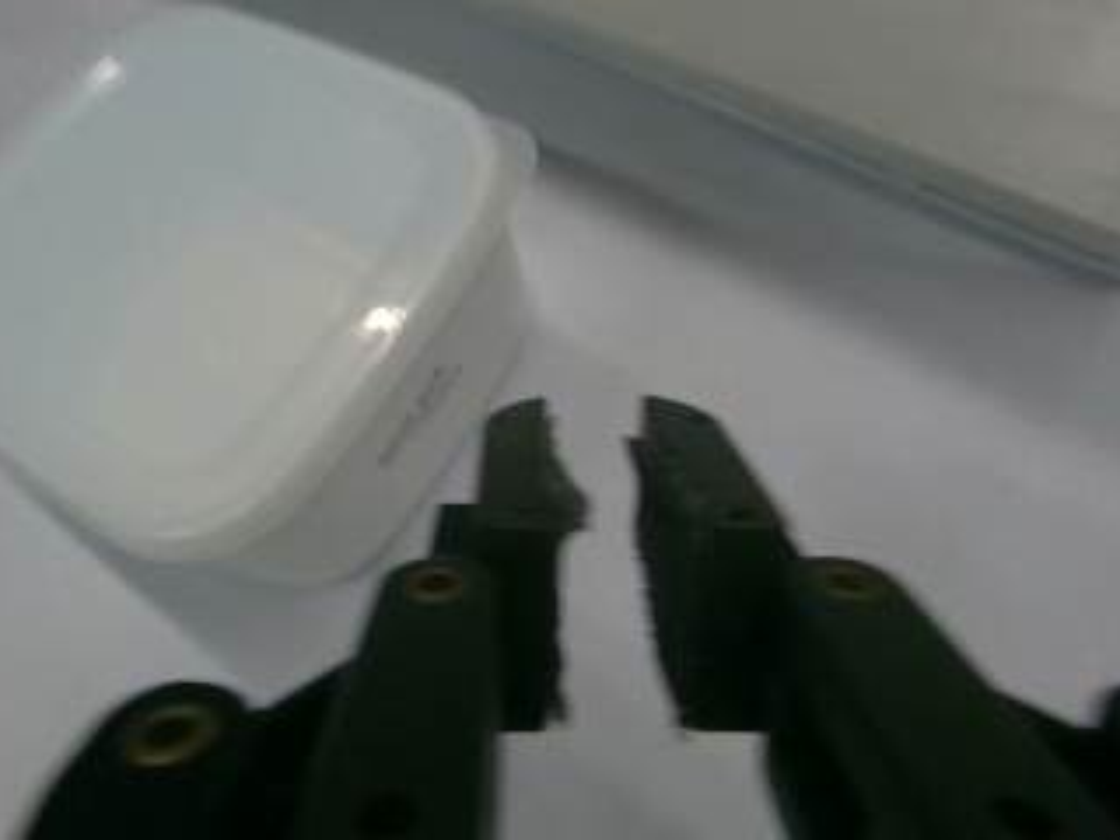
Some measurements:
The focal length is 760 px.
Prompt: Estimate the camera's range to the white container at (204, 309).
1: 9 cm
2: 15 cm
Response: 2

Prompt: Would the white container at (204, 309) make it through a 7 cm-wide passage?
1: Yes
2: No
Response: 2

